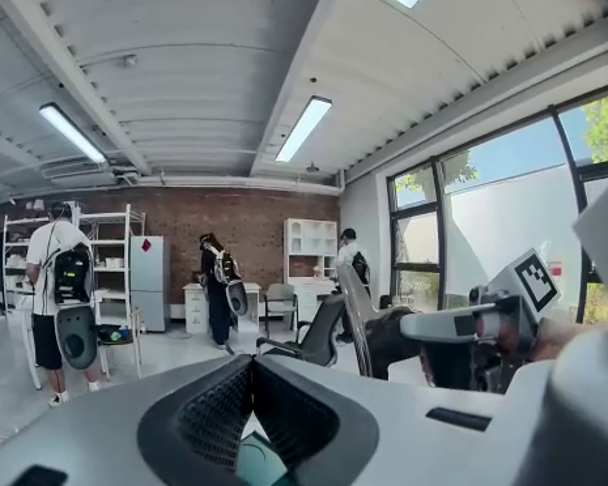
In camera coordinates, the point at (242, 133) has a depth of 2426 millimeters.
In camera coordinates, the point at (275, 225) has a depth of 3706 millimeters.
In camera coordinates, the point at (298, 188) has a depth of 3691 millimeters.
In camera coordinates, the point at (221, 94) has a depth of 1664 millimeters.
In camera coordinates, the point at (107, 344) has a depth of 1018 millimeters.
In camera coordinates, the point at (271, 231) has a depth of 3663 millimeters.
